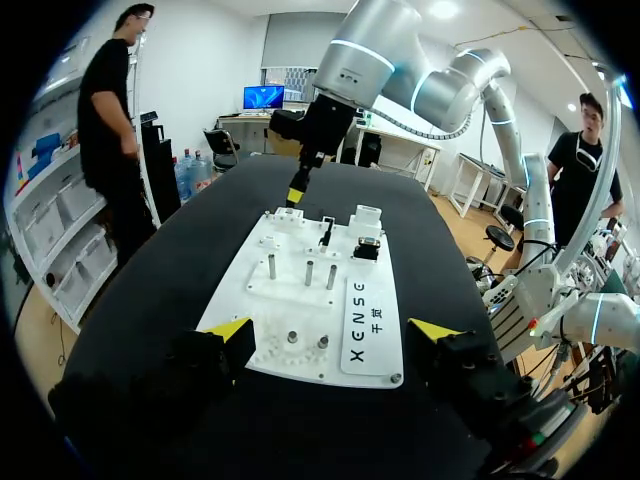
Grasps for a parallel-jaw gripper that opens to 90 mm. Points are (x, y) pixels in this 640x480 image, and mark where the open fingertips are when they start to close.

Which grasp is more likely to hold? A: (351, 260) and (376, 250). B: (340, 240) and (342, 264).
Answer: A

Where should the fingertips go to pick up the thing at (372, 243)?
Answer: [[343, 255], [381, 250]]

